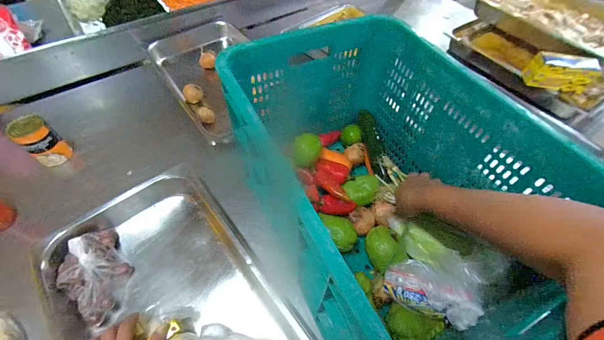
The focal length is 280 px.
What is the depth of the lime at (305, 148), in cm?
57.5
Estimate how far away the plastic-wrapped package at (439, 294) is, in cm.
42.6
